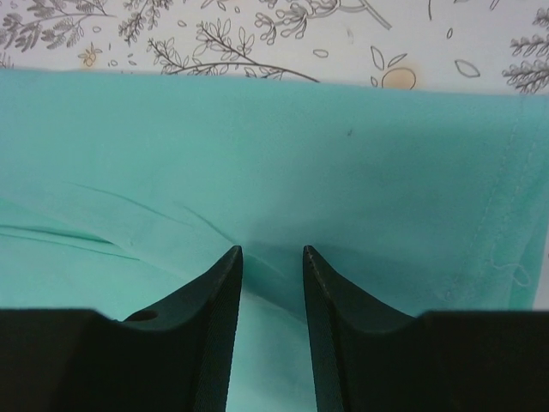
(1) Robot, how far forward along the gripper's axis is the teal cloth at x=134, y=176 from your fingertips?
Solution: about 5.0 centimetres
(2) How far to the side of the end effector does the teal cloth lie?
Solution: left 7.5 centimetres
